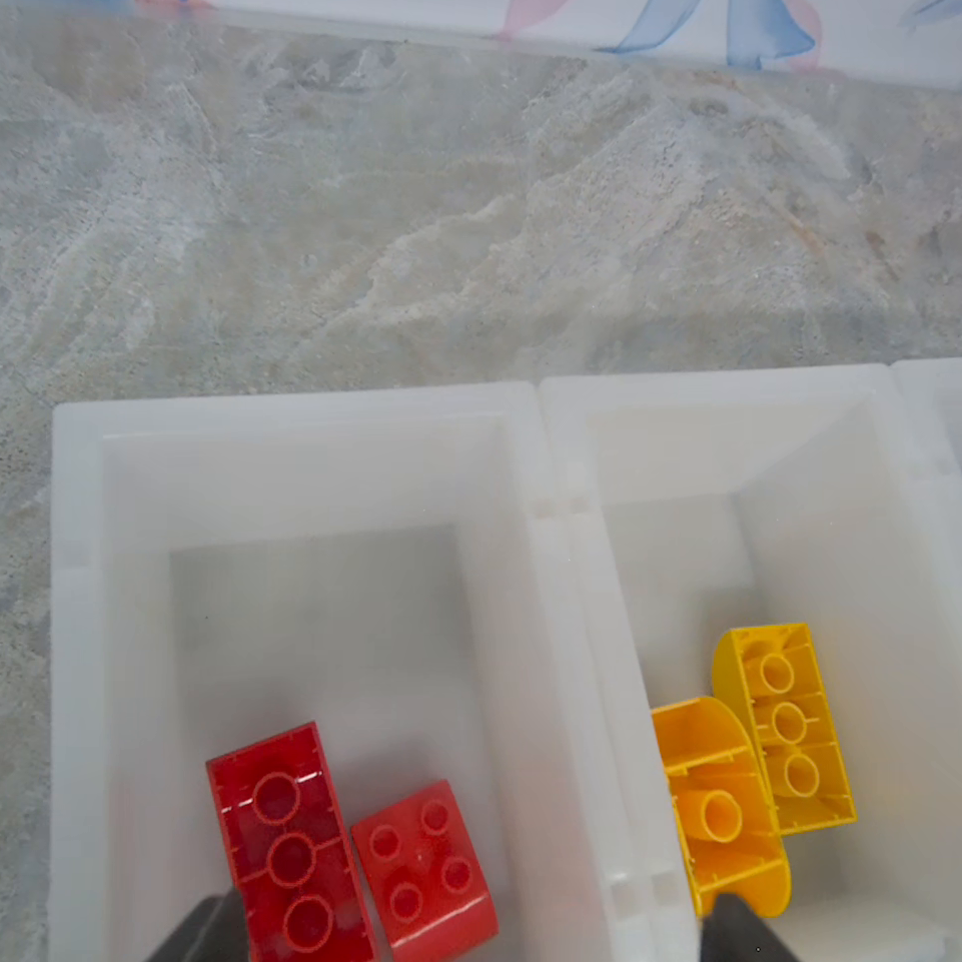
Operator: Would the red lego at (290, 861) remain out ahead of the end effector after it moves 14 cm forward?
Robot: No
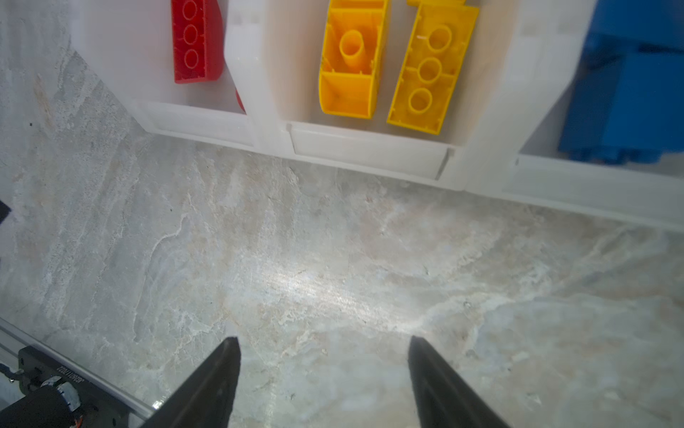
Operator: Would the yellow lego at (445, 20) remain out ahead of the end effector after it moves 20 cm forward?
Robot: No
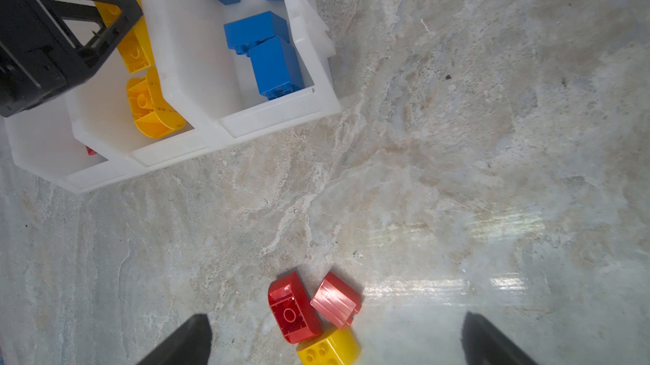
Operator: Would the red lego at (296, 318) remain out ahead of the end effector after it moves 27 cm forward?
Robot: No
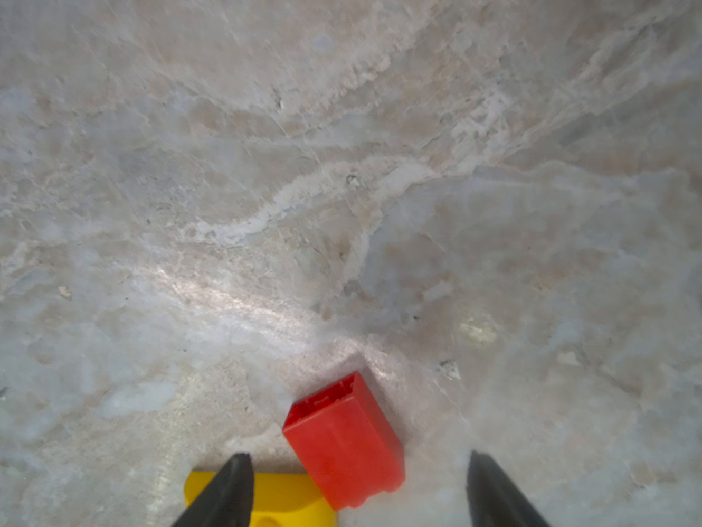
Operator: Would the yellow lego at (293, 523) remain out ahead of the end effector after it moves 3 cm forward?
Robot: No
